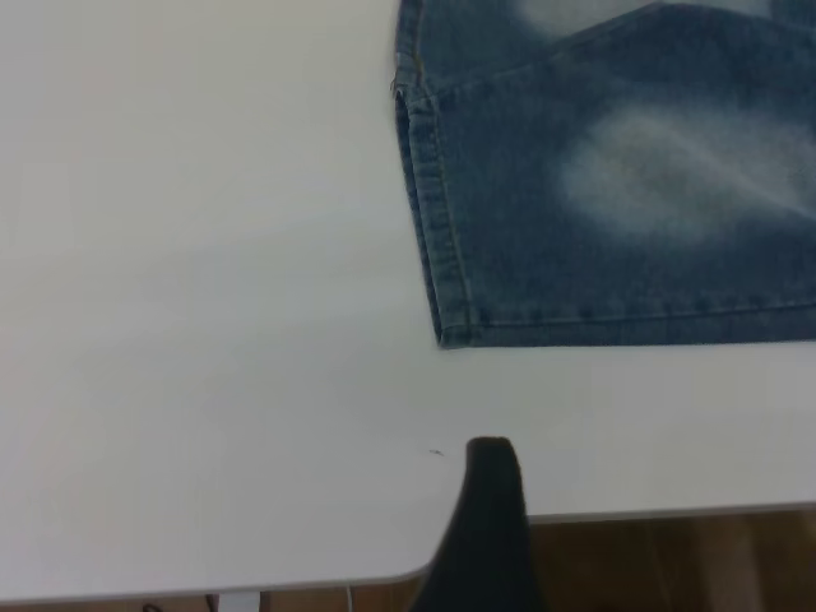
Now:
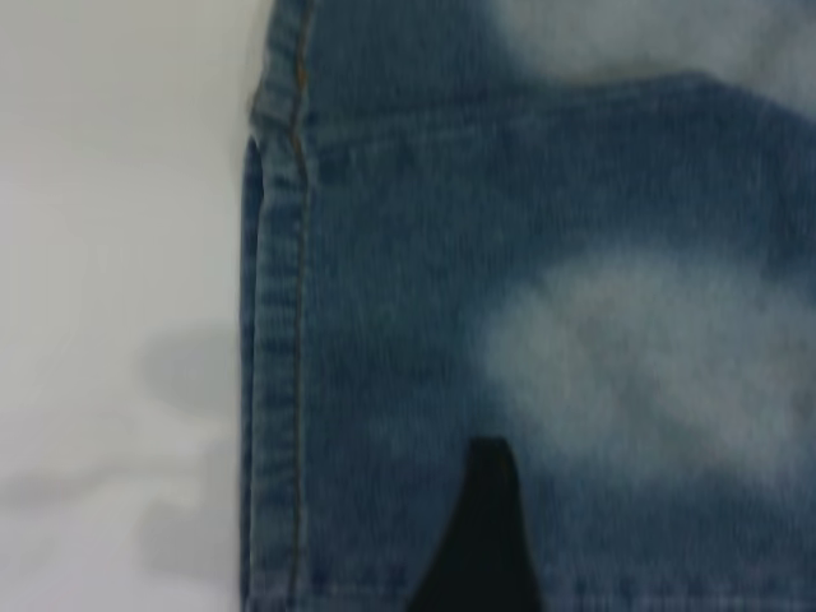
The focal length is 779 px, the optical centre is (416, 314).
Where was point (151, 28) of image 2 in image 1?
[336, 80]
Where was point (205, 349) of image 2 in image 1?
[390, 216]
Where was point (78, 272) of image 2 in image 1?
[315, 191]
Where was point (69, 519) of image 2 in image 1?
[329, 307]
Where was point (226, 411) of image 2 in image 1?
[407, 243]
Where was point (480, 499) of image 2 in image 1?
on the gripper
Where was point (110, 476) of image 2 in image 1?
[348, 283]
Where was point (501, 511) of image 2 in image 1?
on the gripper
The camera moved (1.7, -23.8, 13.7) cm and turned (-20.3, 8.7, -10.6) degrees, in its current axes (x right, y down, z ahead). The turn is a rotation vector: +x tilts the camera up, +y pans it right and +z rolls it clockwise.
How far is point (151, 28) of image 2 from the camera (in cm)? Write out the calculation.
In image 1: (336, 80)
Lens distortion: small
Corrected for the turn = (336, 80) rotated by (20.3, -8.7, 10.6) degrees = (269, -312)
Shift in y = -312 − 28 = -340 px
Pixels from centre = -312 − 314 = -626 px
Depth = (focal length × move down − pixels from centre × move ahead) ÷ shift = (779 × (-23.8) − (-626) × 13.7) ÷ (-340) = (-18540.2 − (-8576.2)) ÷ (-340) = -9964 ÷ (-340) = 29.3 cm
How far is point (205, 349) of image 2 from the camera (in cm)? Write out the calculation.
In image 1: (390, 216)
Lens distortion: small
Corrected for the turn = (390, 216) rotated by (20.3, -8.7, 10.6) degrees = (308, -110)
Shift in y = -110 − 349 = -459 px
Pixels from centre = -110 − 314 = -424 px
Depth = (focal length × move down − pixels from centre × move ahead) ÷ shift = (779 × (-23.8) − (-424) × 13.7) ÷ (-459) = (-18540.2 − (-5808.8)) ÷ (-459) = -12731.4 ÷ (-459) = 27.7 cm
